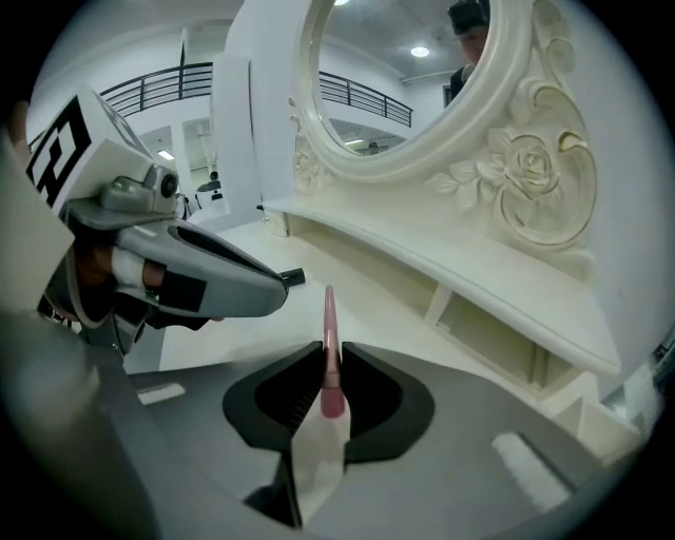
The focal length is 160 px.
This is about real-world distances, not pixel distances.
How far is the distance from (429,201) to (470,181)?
0.215 ft

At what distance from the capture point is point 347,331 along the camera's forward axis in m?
0.172

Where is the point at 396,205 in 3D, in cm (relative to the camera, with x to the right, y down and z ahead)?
(10.7, -10.6, 25.8)

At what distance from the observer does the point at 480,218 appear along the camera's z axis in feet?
0.515

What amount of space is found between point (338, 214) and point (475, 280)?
209 millimetres

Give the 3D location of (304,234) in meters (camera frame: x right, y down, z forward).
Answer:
(-0.085, -0.089, 0.442)

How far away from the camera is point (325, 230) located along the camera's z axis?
1.494ft

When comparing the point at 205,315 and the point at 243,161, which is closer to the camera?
the point at 205,315

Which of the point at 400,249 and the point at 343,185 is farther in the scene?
the point at 343,185

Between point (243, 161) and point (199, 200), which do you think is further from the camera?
point (199, 200)

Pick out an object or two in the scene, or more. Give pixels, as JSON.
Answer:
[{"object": "thin pink pencil", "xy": [328, 315]}]

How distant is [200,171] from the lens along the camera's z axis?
9.388 ft

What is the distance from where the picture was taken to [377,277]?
25.3 cm

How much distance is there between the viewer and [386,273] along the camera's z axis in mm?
261

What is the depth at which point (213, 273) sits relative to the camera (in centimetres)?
6.6

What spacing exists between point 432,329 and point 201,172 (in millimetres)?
4916

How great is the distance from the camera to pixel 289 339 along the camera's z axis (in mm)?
166

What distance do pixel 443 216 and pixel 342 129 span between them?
1.072 feet
